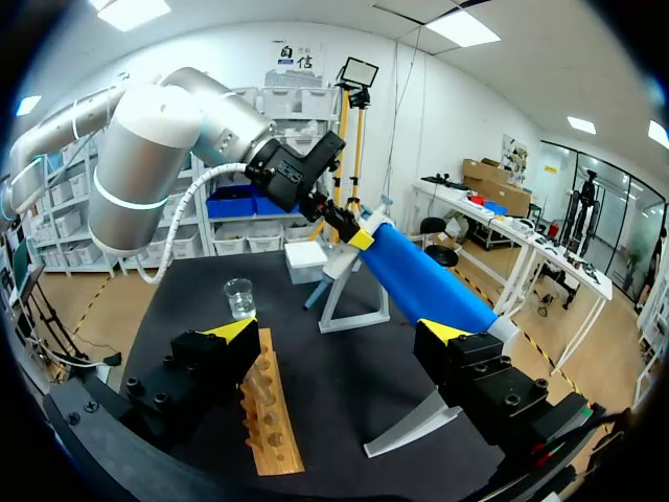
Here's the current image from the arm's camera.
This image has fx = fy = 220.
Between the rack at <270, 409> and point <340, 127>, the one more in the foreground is the rack at <270, 409>.
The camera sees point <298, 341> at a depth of 0.4 m.
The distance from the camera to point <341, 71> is 1.3 m.
